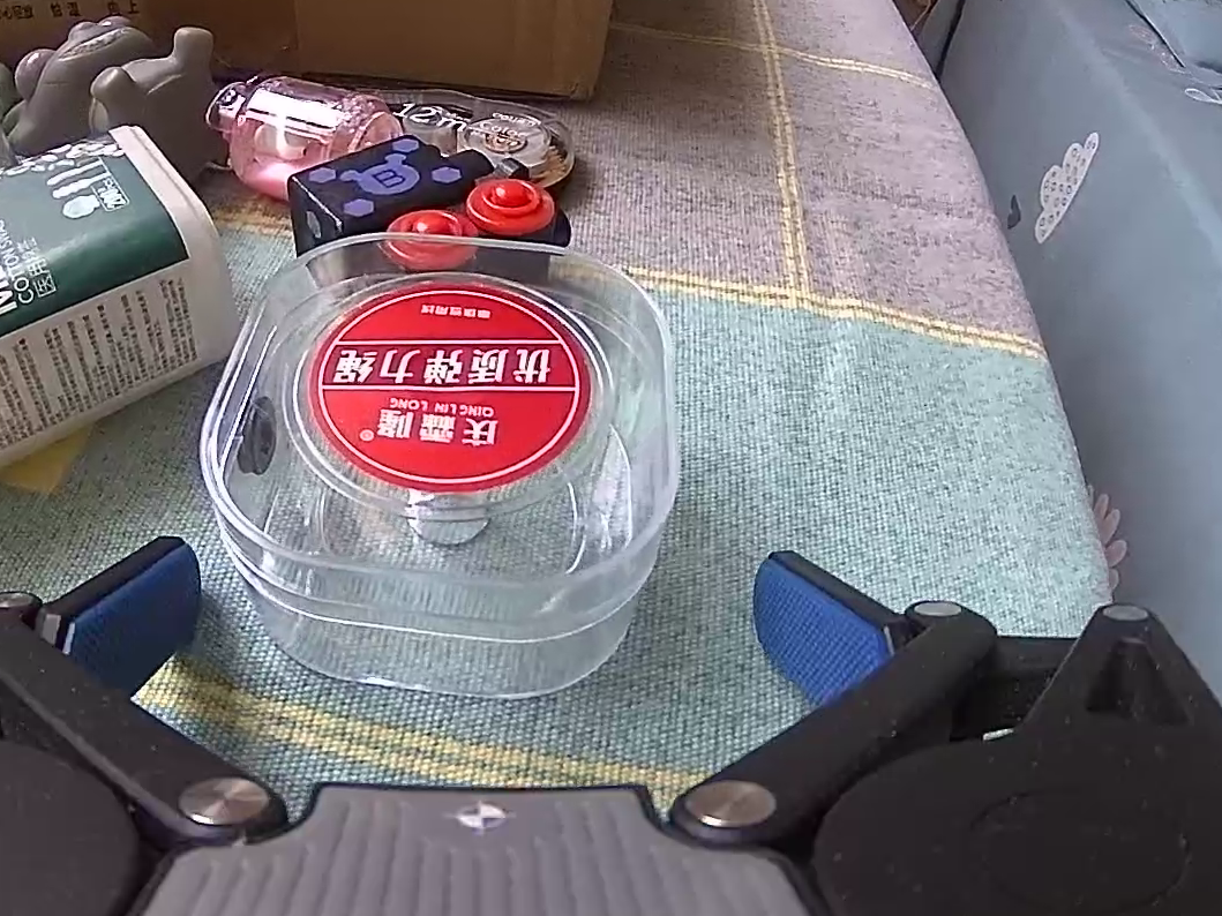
Question: Does the width of the red round label @ (x=435, y=388) exceed 2 centimetres? Yes or no?
Answer: yes

Question: On screen, must the green label @ (x=50, y=232) move down or up to reach the red round label @ (x=435, y=388)?
Answer: down

Question: What horizontal direction, left or right, takes the green label @ (x=50, y=232) to the red round label @ (x=435, y=388) in this picture?
Answer: right

